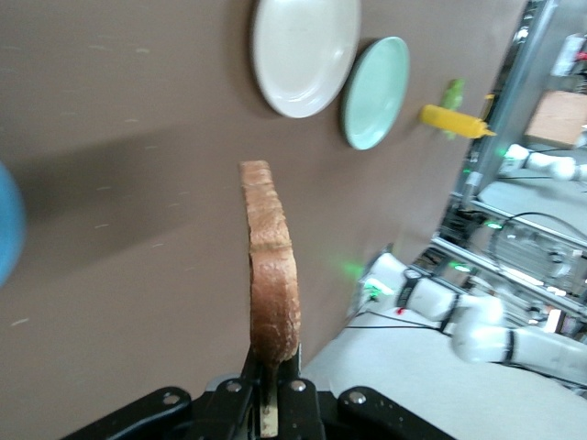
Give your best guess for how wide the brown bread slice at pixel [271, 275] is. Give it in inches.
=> 0.7 inches
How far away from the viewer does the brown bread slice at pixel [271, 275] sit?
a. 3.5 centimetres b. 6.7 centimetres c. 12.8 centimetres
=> c.
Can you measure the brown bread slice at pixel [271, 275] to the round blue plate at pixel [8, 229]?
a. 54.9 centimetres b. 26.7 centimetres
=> b.
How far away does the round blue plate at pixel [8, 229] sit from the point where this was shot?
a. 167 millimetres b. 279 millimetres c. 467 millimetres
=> b.
